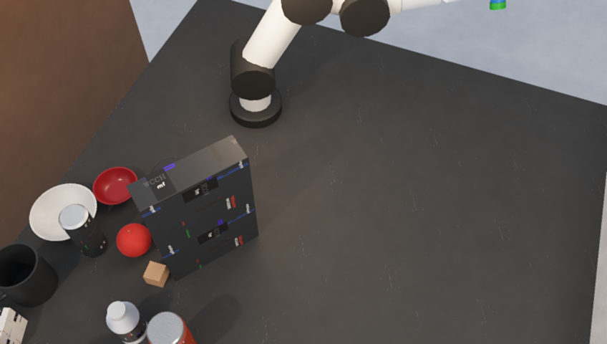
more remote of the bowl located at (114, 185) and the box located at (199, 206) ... The bowl
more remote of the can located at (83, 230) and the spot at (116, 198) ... The spot at (116, 198)
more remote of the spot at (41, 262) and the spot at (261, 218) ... The spot at (261, 218)
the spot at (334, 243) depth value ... 1096 mm
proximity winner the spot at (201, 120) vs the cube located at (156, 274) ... The cube located at (156, 274)
